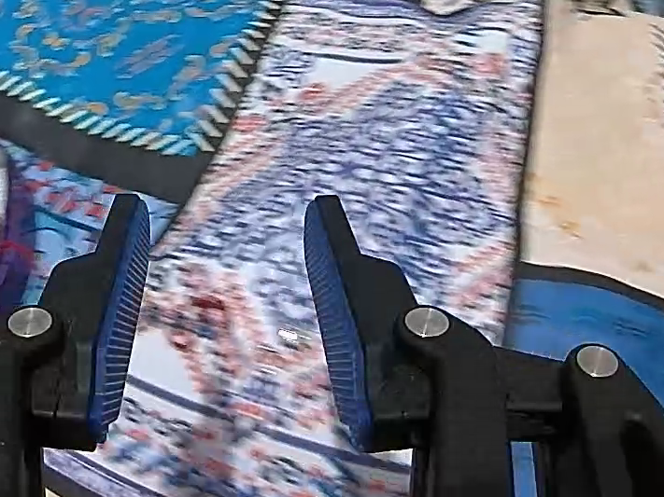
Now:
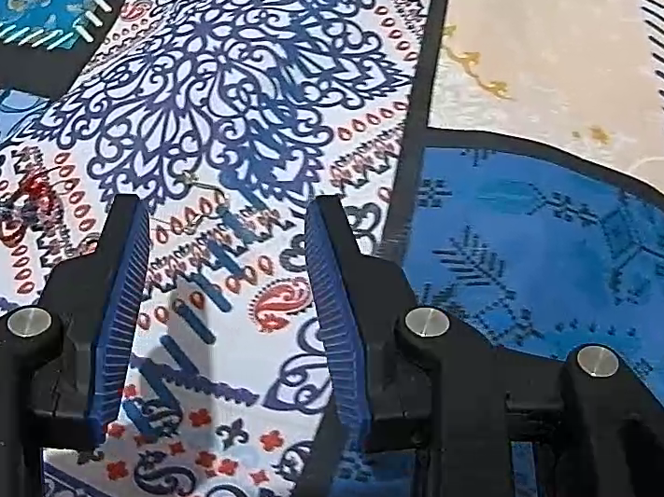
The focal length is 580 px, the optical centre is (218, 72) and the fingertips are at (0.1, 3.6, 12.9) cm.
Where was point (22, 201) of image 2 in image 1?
[192, 313]
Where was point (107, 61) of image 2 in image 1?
[231, 176]
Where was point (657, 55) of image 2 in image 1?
out of view
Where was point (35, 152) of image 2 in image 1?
[199, 268]
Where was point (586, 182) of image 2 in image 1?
[634, 305]
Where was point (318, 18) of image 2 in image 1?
[438, 165]
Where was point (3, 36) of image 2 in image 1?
[116, 134]
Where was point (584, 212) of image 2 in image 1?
[633, 329]
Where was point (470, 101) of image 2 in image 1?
[553, 240]
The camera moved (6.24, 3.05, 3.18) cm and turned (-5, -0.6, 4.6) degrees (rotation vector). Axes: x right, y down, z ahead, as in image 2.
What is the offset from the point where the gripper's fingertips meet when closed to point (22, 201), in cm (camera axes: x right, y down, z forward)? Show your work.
Same point in image 1: (192, 313)
Lens distortion: noticeable, but triangulation still works here
Corrected for the turn = (192, 313) rotated by (5, 0.6, -4.6) degrees = (216, 257)
Disparity in x = 216 - 22 = 194 px
Pixels from centre = 216 - 218 = -2 px
Depth = (focal length · move right - pixels from centre · move ahead) / disparity = (580 · 6.24 - (-2) · 3.18) / 194 = (3619.2 - (-6.36)) / 194 = 3625.56 / 194 = 18.7 cm
Right of the camera ≈ -6.7 cm
Down from the camera ≈ 4.4 cm
From the fingertips = (right, down, depth) - fingertips = (-6.7, 4.4, 18.7) - (0.1, 3.6, 12.9) = (-6.8, 0.8, 5.8) cm
Would closing now pinch that exact spot? no
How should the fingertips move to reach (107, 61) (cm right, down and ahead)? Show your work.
Same point in image 1: (231, 176)
Lens distortion: small
Corrected for the turn = (231, 176) rotated by (5, 0.6, -4.6) degrees = (243, 123)
Disparity in x = 243 - 107 = 136 px
Pixels from centre = 243 - 218 = 25 px
Depth = (focal length · move right - pixels from centre · move ahead) / disparity = (580 · 6.24 - 25 · 3.18) / 136 = (3619.2 - 79.5) / 136 = 3539.7 / 136 = 26.0 cm
Right of the camera = (x - centre x) · depth / focal length = (107 - 218) · 26.0 / 580 = -5.0 cm
Down from the camera = (y - centre y) · depth / focal length = (61 - 72) · 26.0 / 580 = -0.5 cm
From the fingertips = (right, down, depth) - fingertips = (-5.0, -0.5, 26.0) - (0.1, 3.6, 12.9) = (-5.1, -4.1, 13.1) cm
Would closing now pinch that exact spot? no
